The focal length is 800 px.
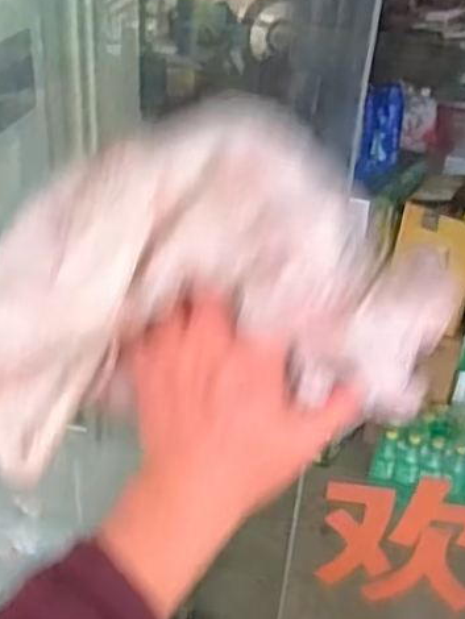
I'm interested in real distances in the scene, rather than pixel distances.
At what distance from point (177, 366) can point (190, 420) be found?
2.6 cm

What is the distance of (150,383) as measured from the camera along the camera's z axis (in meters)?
0.375

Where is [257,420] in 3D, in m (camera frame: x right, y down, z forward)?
(0.011, 0.051, 0.356)

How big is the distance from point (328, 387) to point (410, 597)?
1727mm

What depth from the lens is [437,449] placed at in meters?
2.095

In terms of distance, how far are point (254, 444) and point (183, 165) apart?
13.1cm

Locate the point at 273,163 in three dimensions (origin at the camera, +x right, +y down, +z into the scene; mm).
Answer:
(15, -54, 317)

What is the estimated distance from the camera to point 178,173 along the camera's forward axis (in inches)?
11.85

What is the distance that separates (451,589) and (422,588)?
153.2 centimetres

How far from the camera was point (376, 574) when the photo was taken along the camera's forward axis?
491mm

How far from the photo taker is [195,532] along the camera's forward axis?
36.0 centimetres

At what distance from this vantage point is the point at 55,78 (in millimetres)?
1057

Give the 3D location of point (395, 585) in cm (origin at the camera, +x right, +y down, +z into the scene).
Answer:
(10.5, 17.7, 49.5)

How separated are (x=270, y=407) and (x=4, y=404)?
120 millimetres

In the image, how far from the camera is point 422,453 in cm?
209.8

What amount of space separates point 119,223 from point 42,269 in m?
0.039

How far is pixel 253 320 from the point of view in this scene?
0.335m

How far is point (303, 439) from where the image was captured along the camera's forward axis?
0.365m
